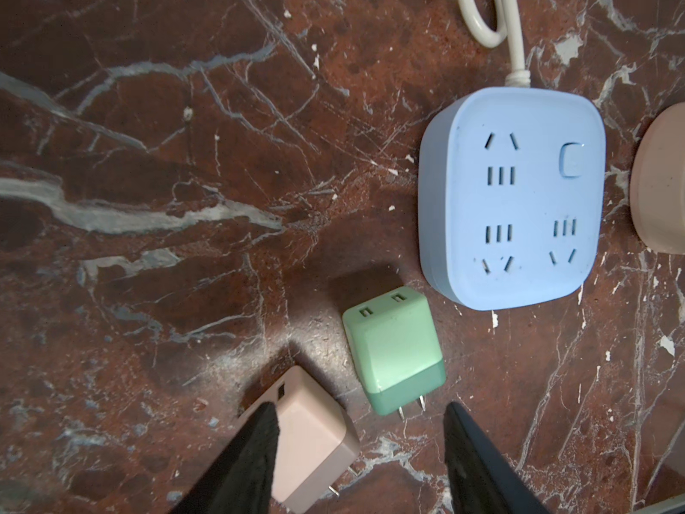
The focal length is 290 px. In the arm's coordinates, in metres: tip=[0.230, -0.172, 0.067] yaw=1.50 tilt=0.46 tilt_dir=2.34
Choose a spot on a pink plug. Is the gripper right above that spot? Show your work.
Pink plug: pixel (308, 438)
Spot straight below the gripper: (323, 344)
Error right in the image ≈ -0.012 m
Error up in the image ≈ -0.029 m
Image right, in the arm's axes = (cos(yaw), sin(yaw)) = (cos(1.50), sin(1.50)) = (0.071, 0.997)
Image up, in the arm's axes = (-sin(yaw), cos(yaw)) = (-0.997, 0.071)
Move = error right × image right + error up × image up = -0.012 × (0.071, 0.997) + (-0.029) × (-0.997, 0.071) = (0.028, -0.014) m
Goal = tip + move = (0.230, -0.172) + (0.028, -0.014) = (0.258, -0.186) m
Distance to move = √(0.028² + (-0.014)²) = 0.031 m
Lined up (within 0.02 m)? 0.031 ≥ 0.02, so no
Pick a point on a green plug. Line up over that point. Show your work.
Green plug: pixel (393, 351)
Spot straight below the gripper: (323, 344)
Error right in the image ≈ 0.028 m
Error up in the image ≈ 0.003 m
Image right, in the arm's axes = (cos(yaw), sin(yaw)) = (cos(1.50), sin(1.50)) = (0.071, 0.997)
Image up, in the arm's axes = (-sin(yaw), cos(yaw)) = (-0.997, 0.071)
Move = error right × image right + error up × image up = 0.028 × (0.071, 0.997) + 0.003 × (-0.997, 0.071) = (-0.001, 0.028) m
Goal = tip + move = (0.230, -0.172) + (-0.001, 0.028) = (0.229, -0.144) m
Distance to move = √((-0.001)² + 0.028²) = 0.028 m
Lined up already (within 0.02 m)? 0.028 ≥ 0.02, so no
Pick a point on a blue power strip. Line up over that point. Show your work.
Blue power strip: pixel (510, 196)
Spot straight below the gripper: (323, 344)
Error right in the image ≈ 0.084 m
Error up in the image ≈ 0.070 m
Image right, in the arm's axes = (cos(yaw), sin(yaw)) = (cos(1.50), sin(1.50)) = (0.071, 0.997)
Image up, in the arm's axes = (-sin(yaw), cos(yaw)) = (-0.997, 0.071)
Move = error right × image right + error up × image up = 0.084 × (0.071, 0.997) + 0.070 × (-0.997, 0.071) = (-0.064, 0.089) m
Goal = tip + move = (0.230, -0.172) + (-0.064, 0.089) = (0.166, -0.083) m
Distance to move = √((-0.064)² + 0.089²) = 0.110 m
Lined up already (within 0.02 m)? 0.110 ≥ 0.02, so no
